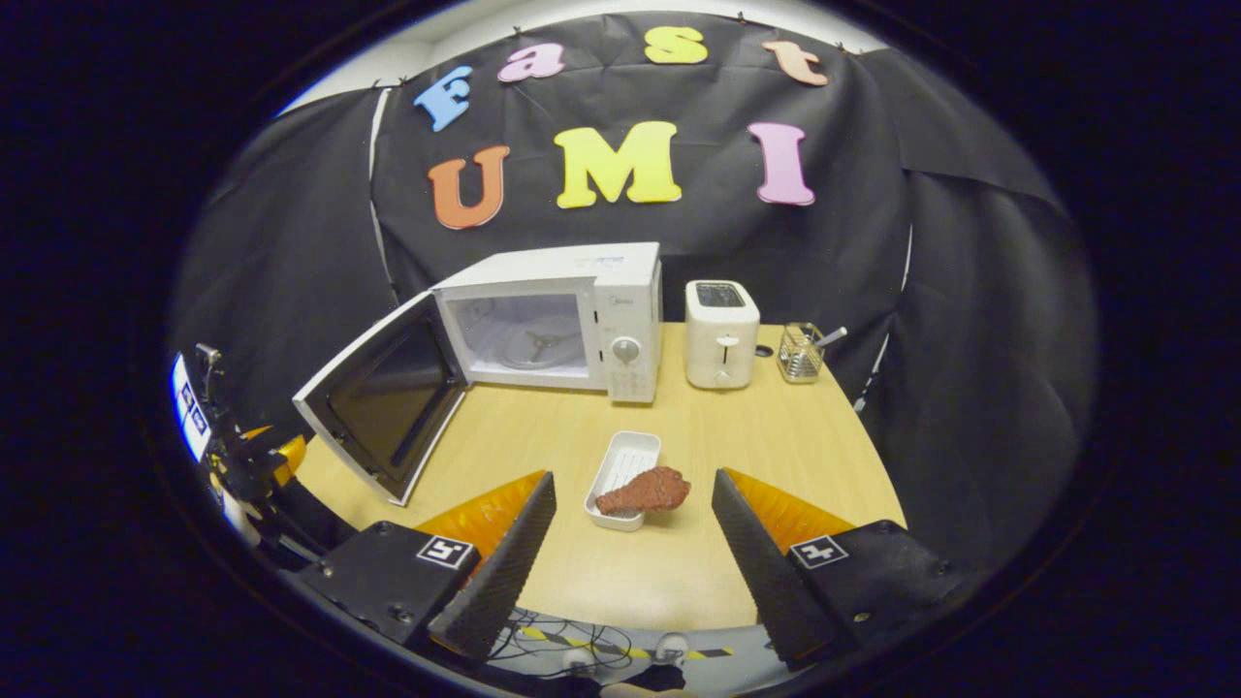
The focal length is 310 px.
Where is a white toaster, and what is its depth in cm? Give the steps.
Position in the image: (721, 311)
Edges: (686, 334), (756, 334)
Apparent size = 756 - 686 = 70 px
Physical size ≈ 12.3 cm
Depth = focal length * physical size / apparent size = 310 * 12.3 / 70 = 54.5 cm
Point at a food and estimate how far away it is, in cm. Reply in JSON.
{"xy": [656, 491], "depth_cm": 29.0}
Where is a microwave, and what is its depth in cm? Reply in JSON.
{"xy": [540, 318], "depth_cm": 73.9}
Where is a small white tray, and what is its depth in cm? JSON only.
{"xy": [631, 457], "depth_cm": 41.6}
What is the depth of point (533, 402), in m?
0.56
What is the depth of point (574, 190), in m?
0.79
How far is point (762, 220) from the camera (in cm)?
72.2
